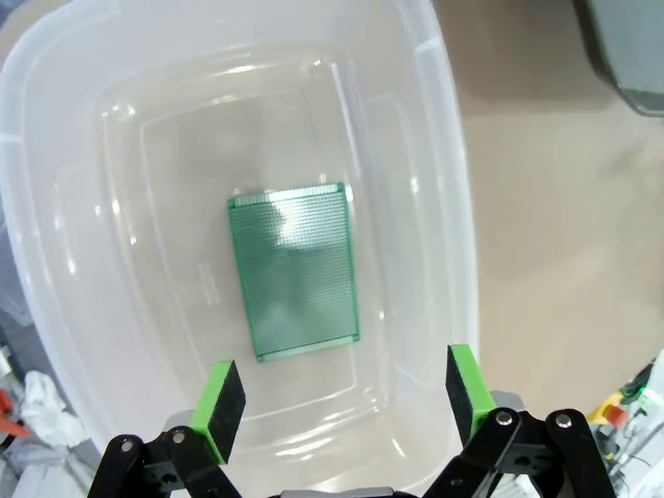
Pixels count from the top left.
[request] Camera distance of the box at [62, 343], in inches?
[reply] 5.8 in.
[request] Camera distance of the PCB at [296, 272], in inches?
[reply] 10.5 in.
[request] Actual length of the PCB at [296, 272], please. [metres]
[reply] That's around 0.120 m.
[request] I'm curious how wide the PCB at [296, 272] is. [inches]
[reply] Just about 3.2 in.
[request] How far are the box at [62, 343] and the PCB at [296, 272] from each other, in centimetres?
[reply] Estimated: 16.3 cm.
